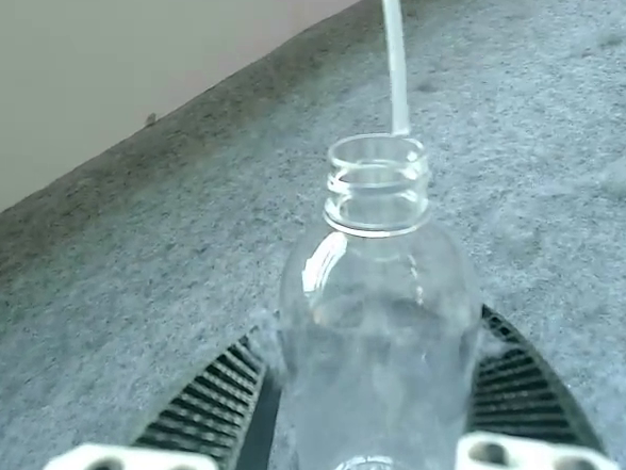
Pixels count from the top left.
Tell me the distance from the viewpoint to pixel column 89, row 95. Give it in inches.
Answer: 17.1in
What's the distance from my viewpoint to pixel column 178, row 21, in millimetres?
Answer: 464mm
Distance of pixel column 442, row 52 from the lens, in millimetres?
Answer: 441mm
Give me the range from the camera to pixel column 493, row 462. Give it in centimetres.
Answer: 7.4cm
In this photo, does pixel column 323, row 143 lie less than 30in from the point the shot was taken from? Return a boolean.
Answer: true
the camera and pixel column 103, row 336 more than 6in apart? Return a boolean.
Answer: true
